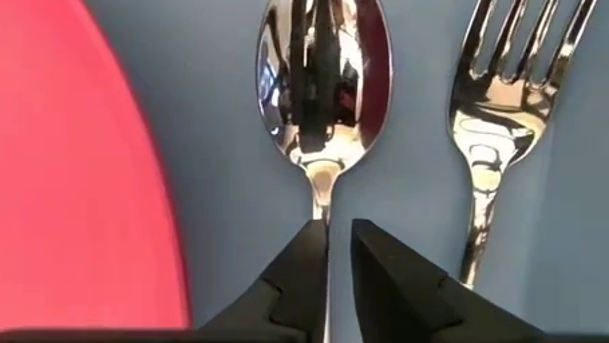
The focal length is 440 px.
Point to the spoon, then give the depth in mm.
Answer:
(320, 54), 105 mm

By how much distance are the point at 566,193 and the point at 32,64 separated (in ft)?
0.49

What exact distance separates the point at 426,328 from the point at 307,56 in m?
0.07

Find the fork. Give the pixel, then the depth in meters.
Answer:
[499, 121], 0.110 meters

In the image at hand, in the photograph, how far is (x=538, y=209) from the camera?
0.367ft

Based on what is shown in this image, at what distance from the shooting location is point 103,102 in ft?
0.40

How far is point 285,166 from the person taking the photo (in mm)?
126

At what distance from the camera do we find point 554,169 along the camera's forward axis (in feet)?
0.36

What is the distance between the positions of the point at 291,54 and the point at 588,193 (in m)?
0.08

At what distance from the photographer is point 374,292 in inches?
3.44

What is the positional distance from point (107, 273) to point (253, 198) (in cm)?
5.0

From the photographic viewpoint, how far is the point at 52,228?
0.434 ft

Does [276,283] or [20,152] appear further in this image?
[20,152]

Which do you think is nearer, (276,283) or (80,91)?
(276,283)

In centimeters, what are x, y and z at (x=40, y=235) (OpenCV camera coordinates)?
(-8.1, 2.0, 13.4)

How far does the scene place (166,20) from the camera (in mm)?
125

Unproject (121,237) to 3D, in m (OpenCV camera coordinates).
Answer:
(-0.054, 0.019, 0.128)

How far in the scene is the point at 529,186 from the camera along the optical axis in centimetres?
11.2
